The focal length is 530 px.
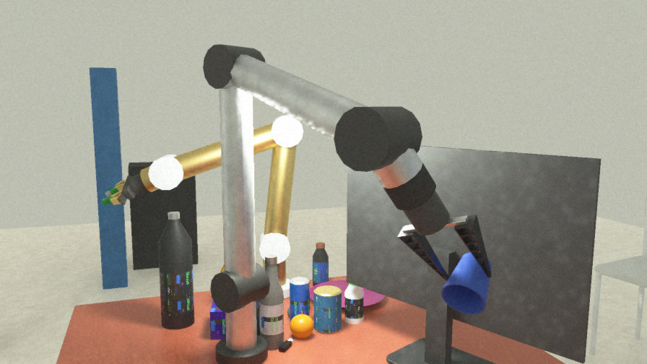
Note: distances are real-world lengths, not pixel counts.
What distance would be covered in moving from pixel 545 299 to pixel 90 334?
44.05 inches

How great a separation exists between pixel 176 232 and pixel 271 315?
0.343 meters

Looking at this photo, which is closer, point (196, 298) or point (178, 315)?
point (178, 315)

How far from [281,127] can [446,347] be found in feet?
2.513

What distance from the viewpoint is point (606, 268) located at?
259.3 centimetres

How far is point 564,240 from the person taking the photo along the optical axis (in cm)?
98.4

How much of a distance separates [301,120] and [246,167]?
29.7cm

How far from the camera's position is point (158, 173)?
1.505 meters

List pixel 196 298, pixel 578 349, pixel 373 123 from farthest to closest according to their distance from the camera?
pixel 196 298, pixel 578 349, pixel 373 123

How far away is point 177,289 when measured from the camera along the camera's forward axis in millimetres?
1403

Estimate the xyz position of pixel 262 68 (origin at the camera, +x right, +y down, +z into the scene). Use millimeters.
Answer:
(-119, -220, 1027)

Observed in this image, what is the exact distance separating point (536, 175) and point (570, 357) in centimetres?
35.0

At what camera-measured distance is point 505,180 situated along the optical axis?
105.9 cm

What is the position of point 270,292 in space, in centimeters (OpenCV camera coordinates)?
(-12.9, 26.9, 128.0)

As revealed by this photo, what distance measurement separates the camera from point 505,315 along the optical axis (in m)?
1.088

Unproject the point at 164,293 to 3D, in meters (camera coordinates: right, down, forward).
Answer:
(-0.425, 0.298, 1.409)

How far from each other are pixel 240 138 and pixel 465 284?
57.2 cm

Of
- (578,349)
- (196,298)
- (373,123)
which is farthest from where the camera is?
(196,298)

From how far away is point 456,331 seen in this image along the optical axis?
55.41 inches

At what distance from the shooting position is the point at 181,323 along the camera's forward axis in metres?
1.420

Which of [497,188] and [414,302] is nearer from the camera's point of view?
[497,188]

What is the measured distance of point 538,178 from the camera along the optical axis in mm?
1009

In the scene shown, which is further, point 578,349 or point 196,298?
point 196,298
